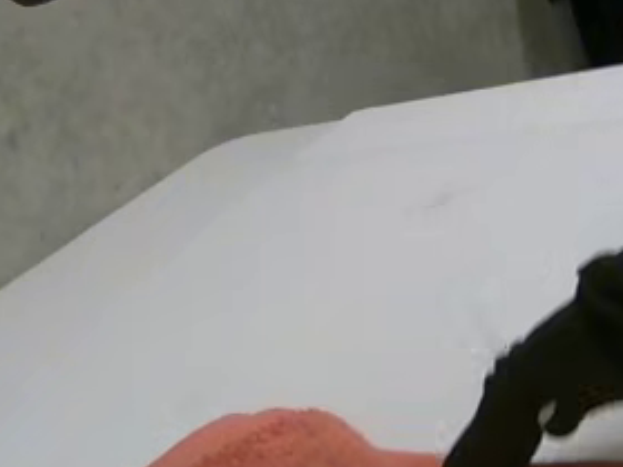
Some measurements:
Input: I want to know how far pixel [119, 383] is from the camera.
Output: 49.3cm.
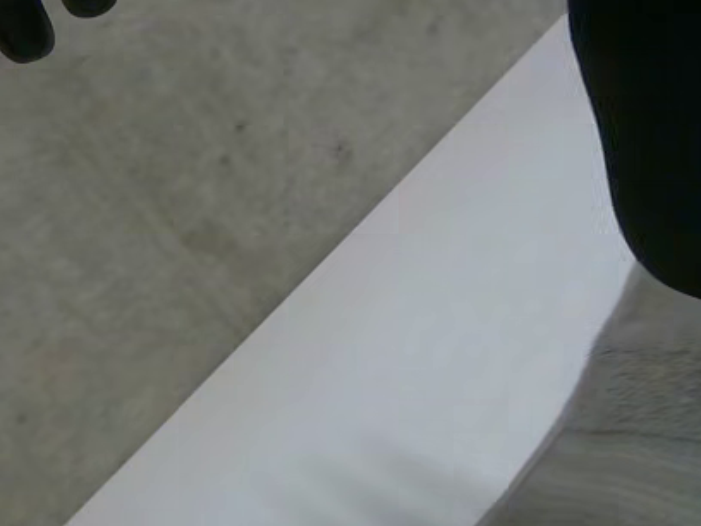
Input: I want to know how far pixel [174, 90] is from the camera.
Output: 65.9cm.
